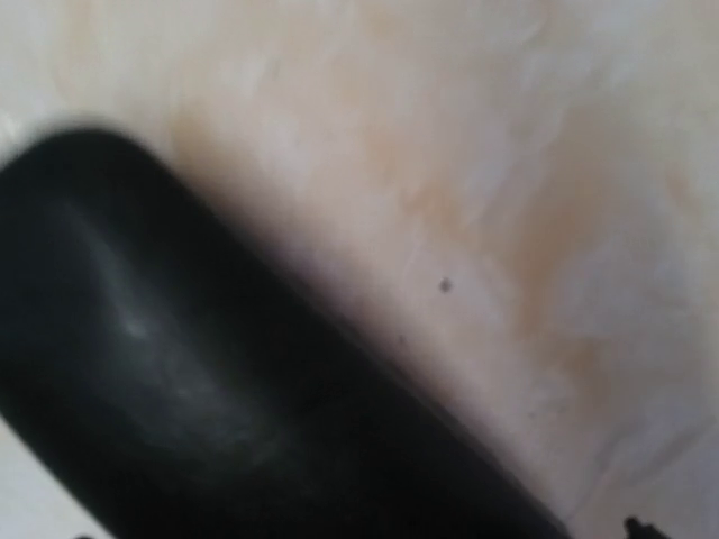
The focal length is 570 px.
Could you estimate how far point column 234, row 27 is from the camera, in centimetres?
13.8 cm.

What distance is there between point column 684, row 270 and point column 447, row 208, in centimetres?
7.0 cm.

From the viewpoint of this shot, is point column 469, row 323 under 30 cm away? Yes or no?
Yes.

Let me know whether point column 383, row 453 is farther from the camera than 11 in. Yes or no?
No.

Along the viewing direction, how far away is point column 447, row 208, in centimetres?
13.8 cm.

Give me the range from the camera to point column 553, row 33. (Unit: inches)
5.8 in.

